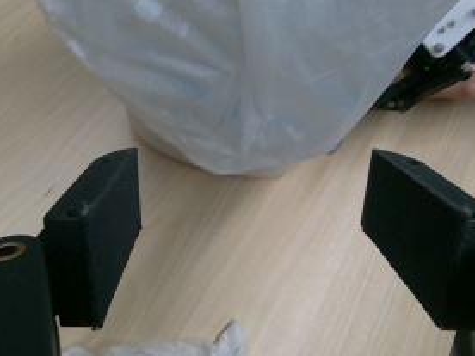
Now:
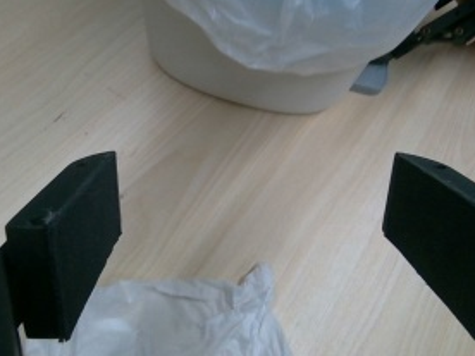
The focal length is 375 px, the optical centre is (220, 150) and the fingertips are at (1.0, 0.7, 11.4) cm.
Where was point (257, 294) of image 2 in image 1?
[231, 351]
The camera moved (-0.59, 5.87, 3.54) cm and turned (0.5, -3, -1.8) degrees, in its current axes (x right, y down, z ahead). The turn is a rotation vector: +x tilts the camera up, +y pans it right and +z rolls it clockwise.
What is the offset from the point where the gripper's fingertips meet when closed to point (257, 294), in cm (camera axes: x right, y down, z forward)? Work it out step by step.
In image 1: (231, 351)
Lens distortion: small
Corrected for the turn = (231, 351) rotated by (-0.5, 3, 1.8) degrees = (244, 356)
Parallax in y = 356 - 294 = 62 px
Pixels from centre = 356 - 150 = 206 px
Depth = (focal length * move down - pixels from centre * move ahead) / parallax = (375 * 5.87 - 206 * 3.54) / 62 = (2201.25 - 729.24) / 62 = 1472.01 / 62 = 23.7 cm
Right of the camera = (x - centre x) * depth / focal length = (257 - 220) * 23.7 / 375 = 2.3 cm
Down from the camera = (y - centre y) * depth / focal length = (294 - 150) * 23.7 / 375 = 9.1 cm
Offset = (right, down, depth) - fingertips = (2.3, 9.1, 23.7) - (1.0, 0.7, 11.4) = (1.3, 8.4, 12.3) cm
Between the fingers? no
